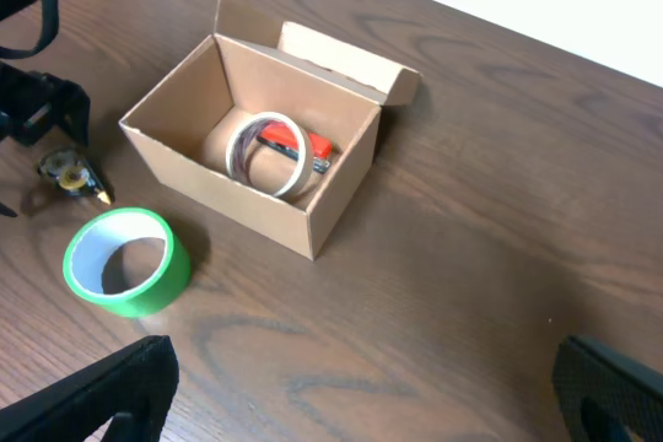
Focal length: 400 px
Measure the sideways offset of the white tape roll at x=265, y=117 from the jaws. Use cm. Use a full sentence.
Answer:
To line the gripper up with the white tape roll at x=265, y=117, it needs to move 10.0 centimeters left.
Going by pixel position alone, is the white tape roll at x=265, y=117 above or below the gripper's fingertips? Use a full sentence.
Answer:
In the image, the white tape roll at x=265, y=117 is above the gripper's fingertips.
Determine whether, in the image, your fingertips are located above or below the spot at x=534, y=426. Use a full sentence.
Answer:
The fingertips appear above the spot at x=534, y=426 in the image.
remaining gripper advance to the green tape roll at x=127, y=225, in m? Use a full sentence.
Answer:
Ignoring sideways offset, the green tape roll at x=127, y=225 is ahead of the fingertips along the gripper's pointing direction by 0.262 meters.
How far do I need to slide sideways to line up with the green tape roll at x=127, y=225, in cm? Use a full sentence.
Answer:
Lining my fingers up with the green tape roll at x=127, y=225 takes a sideways move of 22.2 centimeters left.
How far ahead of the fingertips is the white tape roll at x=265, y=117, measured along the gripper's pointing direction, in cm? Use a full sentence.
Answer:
The forward offset of the white tape roll at x=265, y=117 from the gripper's fingertips along the approach axis is 33.7 centimeters.
